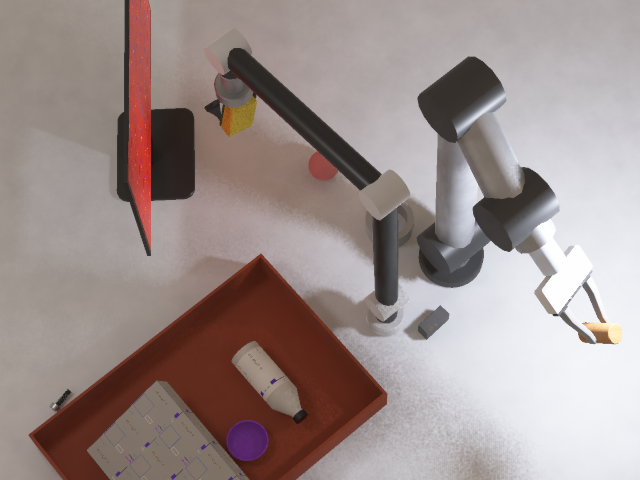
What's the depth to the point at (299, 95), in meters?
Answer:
3.42 meters
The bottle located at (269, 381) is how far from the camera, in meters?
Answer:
3.10 meters
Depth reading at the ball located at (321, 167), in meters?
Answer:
3.29 meters
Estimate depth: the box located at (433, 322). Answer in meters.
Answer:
3.17 meters
